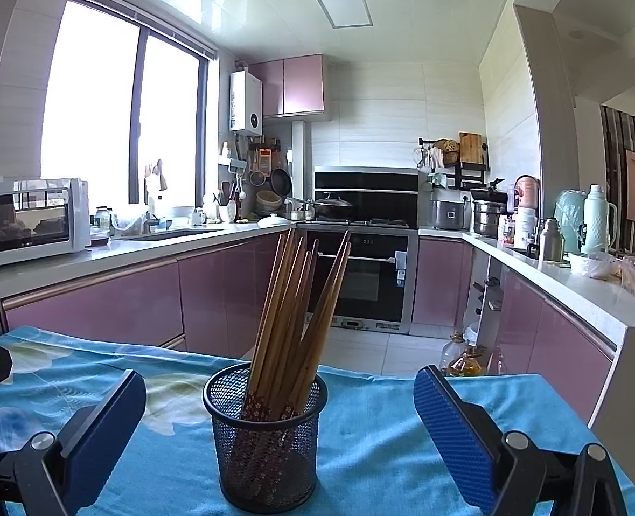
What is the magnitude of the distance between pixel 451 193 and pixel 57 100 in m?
2.808

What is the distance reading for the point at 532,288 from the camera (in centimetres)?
87.1

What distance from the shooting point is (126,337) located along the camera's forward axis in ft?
3.021

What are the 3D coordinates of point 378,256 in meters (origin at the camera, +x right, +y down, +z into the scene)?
(0.442, -0.012, 2.357)

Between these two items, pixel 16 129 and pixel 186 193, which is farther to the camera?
pixel 186 193

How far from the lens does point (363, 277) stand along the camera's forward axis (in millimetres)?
2418

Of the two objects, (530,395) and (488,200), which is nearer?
(530,395)

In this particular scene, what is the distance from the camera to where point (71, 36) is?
1.047m

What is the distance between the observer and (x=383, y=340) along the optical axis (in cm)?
229.1

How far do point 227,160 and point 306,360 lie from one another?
2380mm

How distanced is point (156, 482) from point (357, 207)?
8.578ft

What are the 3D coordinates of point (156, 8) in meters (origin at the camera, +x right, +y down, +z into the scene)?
(-0.951, -1.639, 1.482)

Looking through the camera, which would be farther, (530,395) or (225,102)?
(225,102)

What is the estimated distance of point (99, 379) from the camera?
13.70 inches

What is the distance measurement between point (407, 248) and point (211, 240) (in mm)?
1408

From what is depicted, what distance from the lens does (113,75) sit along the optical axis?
4.677 feet

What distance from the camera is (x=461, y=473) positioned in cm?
7.5

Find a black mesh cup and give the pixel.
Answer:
[266,452]
